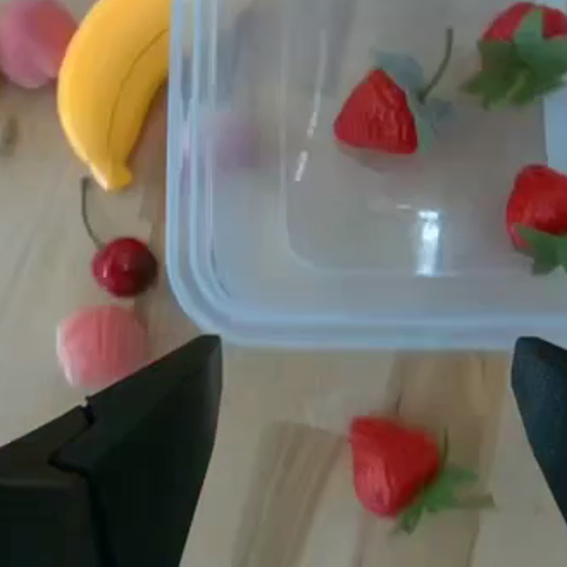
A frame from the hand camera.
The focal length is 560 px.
Q: If a tracker's offset is estimated x minus true x (rightward positive), and it put the estimate on the banana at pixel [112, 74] when the truth was the red strawberry at pixel [407, 481], is the offset positive or negative?
A: negative
Q: Scanning the photo from the right edge inward, does the red strawberry at pixel [407, 481] show up later than the banana?
A: no
